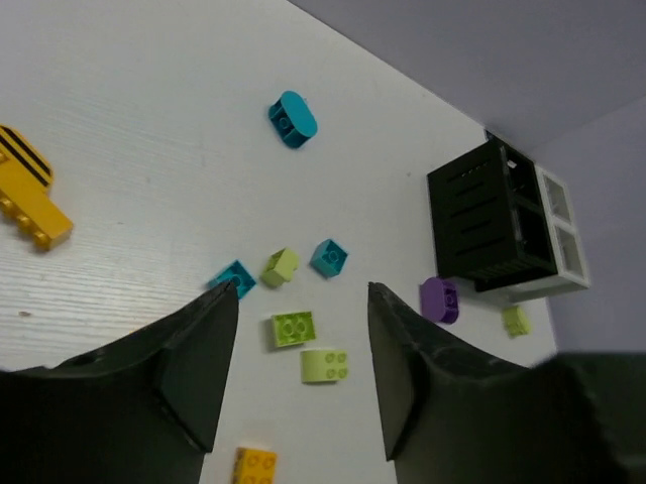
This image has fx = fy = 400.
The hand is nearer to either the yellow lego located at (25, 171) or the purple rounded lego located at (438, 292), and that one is the yellow lego.
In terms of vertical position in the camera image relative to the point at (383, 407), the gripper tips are further up.
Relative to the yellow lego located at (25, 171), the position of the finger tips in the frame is lower.
